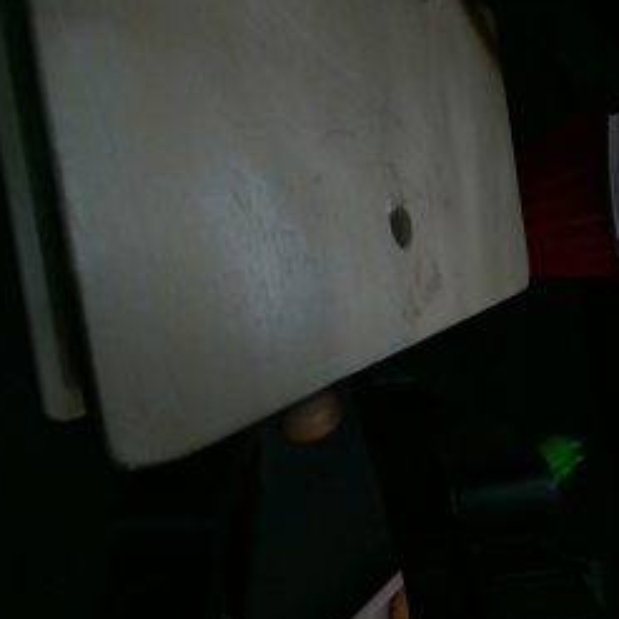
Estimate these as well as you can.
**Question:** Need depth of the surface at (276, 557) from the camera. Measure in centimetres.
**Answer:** 17.6

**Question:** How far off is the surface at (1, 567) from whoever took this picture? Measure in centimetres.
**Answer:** 12.0

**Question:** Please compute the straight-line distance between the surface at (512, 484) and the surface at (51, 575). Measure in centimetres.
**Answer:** 14.1

